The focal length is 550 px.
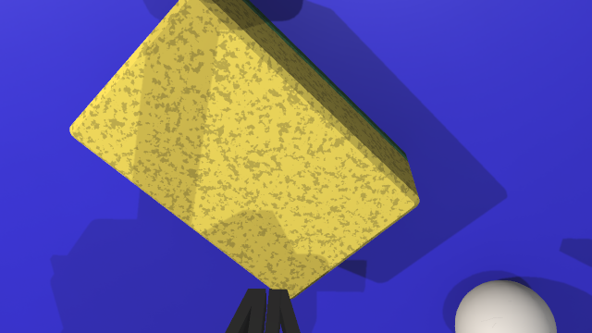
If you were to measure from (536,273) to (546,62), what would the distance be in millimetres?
97

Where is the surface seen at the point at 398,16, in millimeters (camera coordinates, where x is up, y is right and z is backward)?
(52, 35, -190)

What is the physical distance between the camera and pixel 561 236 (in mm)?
231

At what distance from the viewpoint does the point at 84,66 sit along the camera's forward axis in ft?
0.67

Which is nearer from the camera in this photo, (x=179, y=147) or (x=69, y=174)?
(x=179, y=147)

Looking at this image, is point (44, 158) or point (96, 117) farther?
point (44, 158)

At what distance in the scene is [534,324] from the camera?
21.3 cm

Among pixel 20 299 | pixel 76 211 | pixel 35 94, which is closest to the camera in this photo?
pixel 35 94

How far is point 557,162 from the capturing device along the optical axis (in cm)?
21.5

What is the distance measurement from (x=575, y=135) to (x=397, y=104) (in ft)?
0.23

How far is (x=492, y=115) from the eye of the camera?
0.676 feet

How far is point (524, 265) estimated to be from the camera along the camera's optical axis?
0.785ft

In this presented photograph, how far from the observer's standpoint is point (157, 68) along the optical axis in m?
0.17

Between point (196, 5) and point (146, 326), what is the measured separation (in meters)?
0.17

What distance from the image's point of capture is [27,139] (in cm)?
21.8

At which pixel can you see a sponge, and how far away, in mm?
(249,143), 177 mm

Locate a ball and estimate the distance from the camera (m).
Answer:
[503,310], 0.216 m

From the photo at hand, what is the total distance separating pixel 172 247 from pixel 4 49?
0.336 ft

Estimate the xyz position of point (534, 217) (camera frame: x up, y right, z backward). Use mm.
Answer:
(-21, 98, -227)
